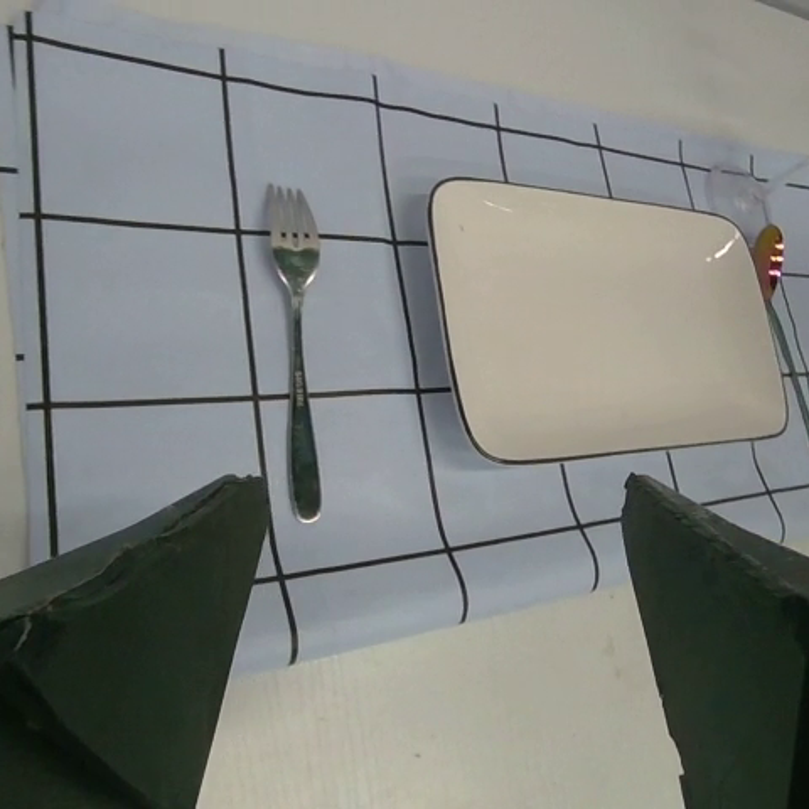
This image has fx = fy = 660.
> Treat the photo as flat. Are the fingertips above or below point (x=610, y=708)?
above
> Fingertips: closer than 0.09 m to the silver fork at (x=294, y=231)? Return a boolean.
false
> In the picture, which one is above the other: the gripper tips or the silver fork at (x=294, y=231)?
the silver fork at (x=294, y=231)
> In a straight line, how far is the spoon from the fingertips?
0.433 m
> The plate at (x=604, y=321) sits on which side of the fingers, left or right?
right
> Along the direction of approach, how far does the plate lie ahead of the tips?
0.215 m
